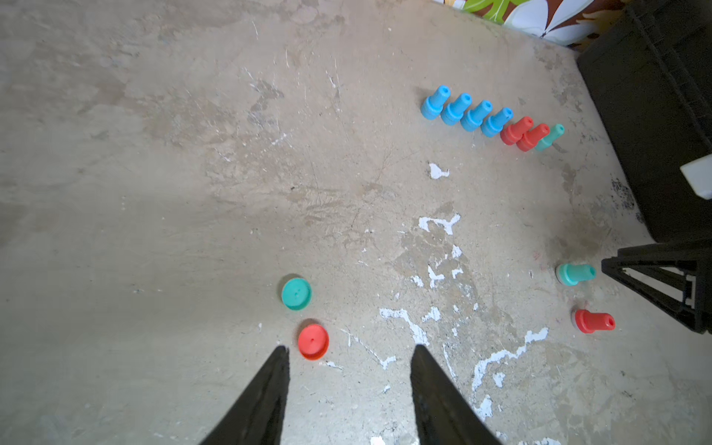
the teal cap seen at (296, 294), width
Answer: 2.7 cm
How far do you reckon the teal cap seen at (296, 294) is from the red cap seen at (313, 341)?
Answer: 4.1 cm
